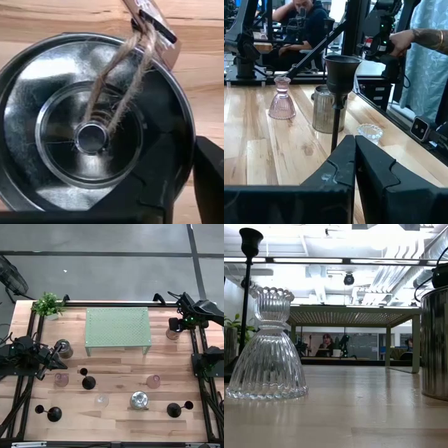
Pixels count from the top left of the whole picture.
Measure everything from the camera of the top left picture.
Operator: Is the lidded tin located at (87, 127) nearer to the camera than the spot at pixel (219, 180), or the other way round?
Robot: the spot at pixel (219, 180)
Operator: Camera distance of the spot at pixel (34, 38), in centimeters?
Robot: 16.5 centimeters
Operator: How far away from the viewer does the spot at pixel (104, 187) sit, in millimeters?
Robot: 123 millimeters
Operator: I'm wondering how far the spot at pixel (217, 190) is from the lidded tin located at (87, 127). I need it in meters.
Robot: 0.058 meters
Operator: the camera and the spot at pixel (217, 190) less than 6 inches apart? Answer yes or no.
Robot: yes
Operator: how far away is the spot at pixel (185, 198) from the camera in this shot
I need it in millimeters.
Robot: 187 millimeters
